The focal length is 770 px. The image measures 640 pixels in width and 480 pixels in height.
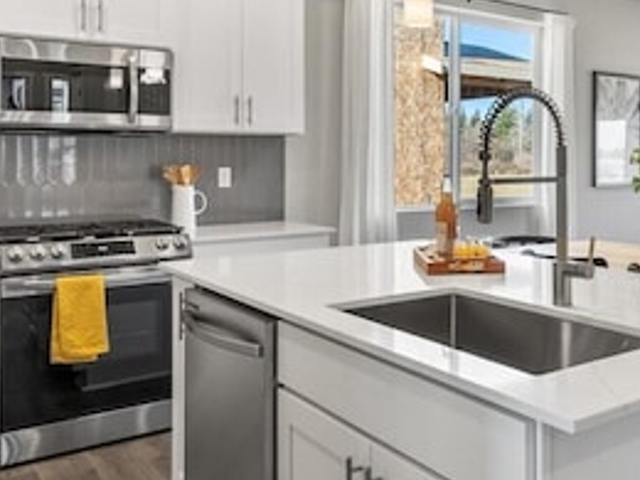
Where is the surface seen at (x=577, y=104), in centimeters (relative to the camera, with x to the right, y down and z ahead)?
(212, -111, 597)

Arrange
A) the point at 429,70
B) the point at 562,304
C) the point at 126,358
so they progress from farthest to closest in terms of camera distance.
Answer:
the point at 429,70
the point at 126,358
the point at 562,304

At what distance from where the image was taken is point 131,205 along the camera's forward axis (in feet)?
13.8

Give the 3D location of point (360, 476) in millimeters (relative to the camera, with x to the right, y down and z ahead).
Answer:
(99, 494, 1718)

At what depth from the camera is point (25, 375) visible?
349 centimetres

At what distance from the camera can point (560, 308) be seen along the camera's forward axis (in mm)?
1826

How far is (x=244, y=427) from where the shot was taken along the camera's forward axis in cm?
220

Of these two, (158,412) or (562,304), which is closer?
(562,304)

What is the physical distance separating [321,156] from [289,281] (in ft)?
8.40

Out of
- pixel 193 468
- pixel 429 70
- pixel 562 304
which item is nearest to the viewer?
pixel 562 304

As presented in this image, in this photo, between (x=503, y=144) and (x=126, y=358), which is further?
(x=503, y=144)

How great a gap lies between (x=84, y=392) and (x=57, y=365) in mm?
175

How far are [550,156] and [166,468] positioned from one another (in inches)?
150

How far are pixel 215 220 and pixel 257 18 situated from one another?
1.16m

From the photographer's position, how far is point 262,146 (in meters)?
4.58

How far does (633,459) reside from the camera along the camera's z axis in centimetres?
132

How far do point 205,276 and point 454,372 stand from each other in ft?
3.98

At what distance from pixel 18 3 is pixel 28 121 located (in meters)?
0.52

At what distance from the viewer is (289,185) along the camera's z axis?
15.4 ft

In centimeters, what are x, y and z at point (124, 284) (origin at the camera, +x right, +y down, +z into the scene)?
(-82, 17, 360)

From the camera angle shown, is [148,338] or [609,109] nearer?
[148,338]

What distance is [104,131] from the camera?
397 centimetres

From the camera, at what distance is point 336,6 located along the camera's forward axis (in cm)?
471
